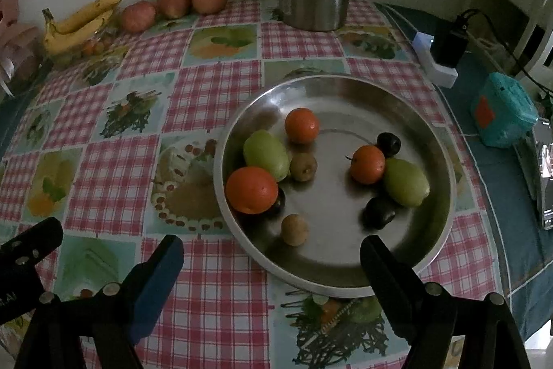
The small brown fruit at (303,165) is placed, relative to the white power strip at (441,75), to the left in this shot.
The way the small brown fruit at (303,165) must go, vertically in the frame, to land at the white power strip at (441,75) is up.
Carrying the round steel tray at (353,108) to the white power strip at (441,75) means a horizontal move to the right in the frame.
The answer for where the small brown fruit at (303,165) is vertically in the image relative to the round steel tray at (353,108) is down.
